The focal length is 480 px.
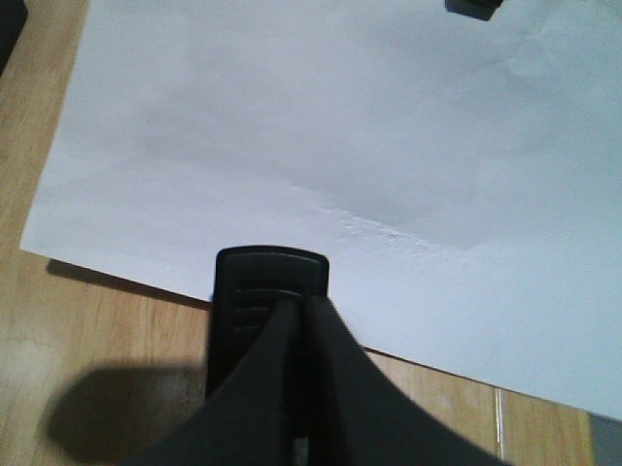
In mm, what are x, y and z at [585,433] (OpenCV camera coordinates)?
(119, 92, 201)

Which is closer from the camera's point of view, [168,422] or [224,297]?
[224,297]

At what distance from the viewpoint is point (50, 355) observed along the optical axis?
19.8cm

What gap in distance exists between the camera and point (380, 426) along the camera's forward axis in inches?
2.63

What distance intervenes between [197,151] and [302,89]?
0.212 ft

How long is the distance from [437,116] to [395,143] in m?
0.029

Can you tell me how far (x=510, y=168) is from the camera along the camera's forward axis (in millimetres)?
244

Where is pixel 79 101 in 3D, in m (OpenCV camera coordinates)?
(-0.109, -0.055, 0.239)

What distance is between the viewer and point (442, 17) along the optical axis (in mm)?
283

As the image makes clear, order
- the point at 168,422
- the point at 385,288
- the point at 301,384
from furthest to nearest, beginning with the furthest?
the point at 385,288 > the point at 168,422 > the point at 301,384

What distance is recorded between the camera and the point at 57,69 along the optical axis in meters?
0.253

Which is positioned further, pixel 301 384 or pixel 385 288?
pixel 385 288

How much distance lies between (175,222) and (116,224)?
0.026 m

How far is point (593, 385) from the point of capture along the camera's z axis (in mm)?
208

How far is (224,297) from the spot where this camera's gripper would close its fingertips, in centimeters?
2.3

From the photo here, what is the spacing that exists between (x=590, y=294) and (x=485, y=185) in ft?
0.222

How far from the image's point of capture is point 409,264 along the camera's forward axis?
0.222 meters

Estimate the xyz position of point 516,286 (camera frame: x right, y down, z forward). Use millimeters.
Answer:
(99, 34, 222)

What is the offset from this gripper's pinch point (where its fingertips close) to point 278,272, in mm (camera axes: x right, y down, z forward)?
(-6, -14, 8)

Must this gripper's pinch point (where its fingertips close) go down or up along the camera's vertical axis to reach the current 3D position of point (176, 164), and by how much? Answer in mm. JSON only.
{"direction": "up", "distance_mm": 53}

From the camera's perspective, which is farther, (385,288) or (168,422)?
(385,288)

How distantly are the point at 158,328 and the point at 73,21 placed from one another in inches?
6.94

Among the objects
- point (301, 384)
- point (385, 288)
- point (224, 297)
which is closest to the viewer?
point (301, 384)

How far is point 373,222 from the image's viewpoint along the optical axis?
0.748ft

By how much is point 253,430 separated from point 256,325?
0.061 metres

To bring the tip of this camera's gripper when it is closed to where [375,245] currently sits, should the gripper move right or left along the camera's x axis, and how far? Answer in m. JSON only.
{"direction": "right", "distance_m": 0.035}

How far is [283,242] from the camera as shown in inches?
8.72
